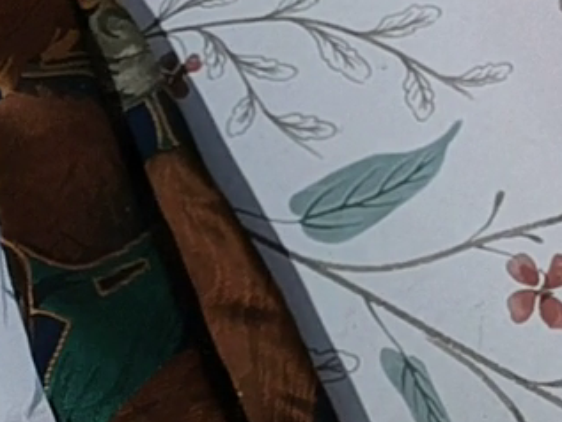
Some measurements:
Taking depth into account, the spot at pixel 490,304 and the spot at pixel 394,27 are 0.06 m apart.
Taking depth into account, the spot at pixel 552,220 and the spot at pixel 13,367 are 0.11 m apart.
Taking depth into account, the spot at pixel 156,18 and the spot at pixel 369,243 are 0.07 m apart.
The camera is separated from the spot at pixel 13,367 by 0.12 m.
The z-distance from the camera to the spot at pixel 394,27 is 0.12 m.
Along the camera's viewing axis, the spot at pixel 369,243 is 0.11 m out.
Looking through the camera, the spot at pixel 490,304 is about 0.10 m away.
